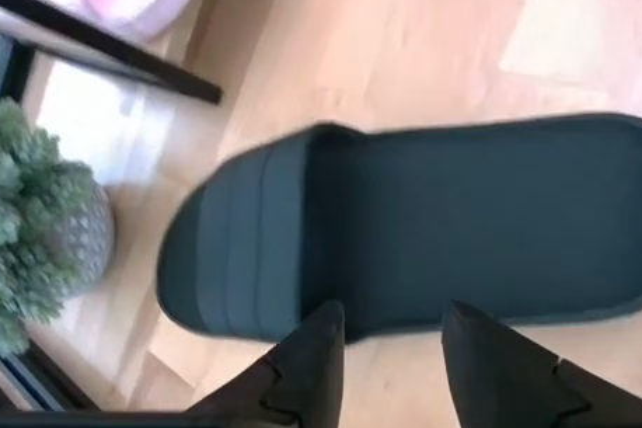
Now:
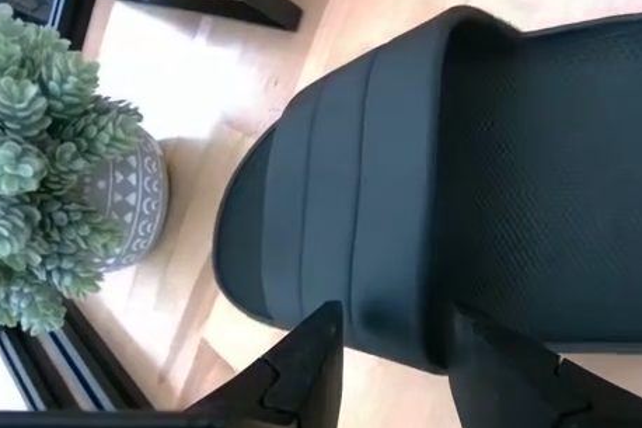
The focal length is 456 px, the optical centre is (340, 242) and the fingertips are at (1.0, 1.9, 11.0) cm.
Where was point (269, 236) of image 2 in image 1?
[202, 270]
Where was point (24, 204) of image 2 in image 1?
[3, 251]
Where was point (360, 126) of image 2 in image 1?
[260, 199]
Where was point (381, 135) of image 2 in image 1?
[273, 206]
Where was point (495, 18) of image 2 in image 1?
[348, 128]
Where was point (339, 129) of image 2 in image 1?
[247, 199]
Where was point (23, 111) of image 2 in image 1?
[2, 180]
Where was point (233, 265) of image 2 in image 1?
[173, 291]
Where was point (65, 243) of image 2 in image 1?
[31, 279]
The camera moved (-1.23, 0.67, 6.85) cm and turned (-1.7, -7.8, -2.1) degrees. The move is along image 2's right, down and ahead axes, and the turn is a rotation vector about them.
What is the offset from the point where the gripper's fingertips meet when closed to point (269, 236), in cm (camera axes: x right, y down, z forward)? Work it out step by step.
Match in image 1: (202, 270)
Lens distortion: small
Without the rotation = (202, 270) rotated by (1.7, 7.8, 2.1) degrees = (267, 252)
Parallax in y = 252 - 236 = 16 px
Pixels from centre = 252 - 242 = 10 px
Depth = (focal length * move down - pixels from centre * move ahead) / parallax = (456 * 0.67 - 10 * 6.85) / 16 = (305.52 - 68.5) / 16 = 237.02 / 16 = 14.8 cm
Right of the camera = (x - centre x) * depth / focal length = (269 - 340) * 14.8 / 456 = -2.3 cm
Down from the camera = (y - centre y) * depth / focal length = (236 - 242) * 14.8 / 456 = -0.2 cm
From the fingertips = (right, down, depth) - fingertips = (-2.3, -0.2, 14.8) - (1.0, 1.9, 11.0) = (-3.3, -2.1, 3.8) cm
Between the fingers? no
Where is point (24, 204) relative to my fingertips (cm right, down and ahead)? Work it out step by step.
Match in image 1: (3, 251)
Lens distortion: small
Without the rotation = (3, 251) rotated by (1.7, 7.8, 2.1) degrees = (91, 227)
Parallax in x = 91 - 24 = 67 px
Pixels from centre = 91 - 340 = -249 px
Depth = (focal length * move right - pixels from centre * move ahead) / parallax = (456 * (-1.23) - (-249) * 6.85) / 67 = (-560.88 - (-1705.65)) / 67 = 1144.77 / 67 = 17.1 cm
Right of the camera ~ -12.0 cm
Down from the camera ~ -1.5 cm
From the fingertips = (right, down, depth) - fingertips = (-12.0, -1.5, 17.1) - (1.0, 1.9, 11.0) = (-13.0, -3.4, 6.1) cm
Between the fingers? no
